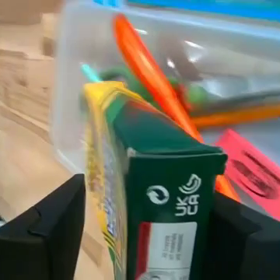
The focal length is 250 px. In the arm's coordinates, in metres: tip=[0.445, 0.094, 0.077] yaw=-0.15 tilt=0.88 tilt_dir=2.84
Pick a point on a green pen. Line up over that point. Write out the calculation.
Green pen: pixel (205, 98)
Spot straight below the gripper: (221, 151)
Error right in the picture ≈ -0.005 m
Error up in the picture ≈ 0.034 m
Picture right, in the arm's axes = (cos(yaw), sin(yaw)) = (cos(-0.15), sin(-0.15)) = (0.989, -0.149)
Picture up, in the arm's axes = (-sin(yaw), cos(yaw)) = (0.149, 0.989)
Move = error right × picture right + error up × picture up = -0.005 × (0.989, -0.149) + 0.034 × (0.149, 0.989) = (0.000, 0.034) m
Target = tip + move = (0.445, 0.094) + (0.000, 0.034) = (0.445, 0.128) m
Length of the move = √(0.000² + 0.034²) = 0.034 m
Lined up before moving (within 0.02 m)? 0.034 ≥ 0.02, so no
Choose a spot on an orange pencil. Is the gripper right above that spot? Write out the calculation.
Orange pencil: pixel (154, 70)
Spot straight below the gripper: (221, 151)
Error right in the picture ≈ -0.033 m
Error up in the picture ≈ 0.050 m
Picture right, in the arm's axes = (cos(yaw), sin(yaw)) = (cos(-0.15), sin(-0.15)) = (0.989, -0.149)
Picture up, in the arm's axes = (-sin(yaw), cos(yaw)) = (0.149, 0.989)
Move = error right × picture right + error up × picture up = -0.033 × (0.989, -0.149) + 0.050 × (0.149, 0.989) = (-0.025, 0.054) m
Target = tip + move = (0.445, 0.094) + (-0.025, 0.054) = (0.420, 0.148) m
Length of the move = √((-0.025)² + 0.054²) = 0.060 m
Lined up (within 0.02 m)? 0.060 ≥ 0.02, so no
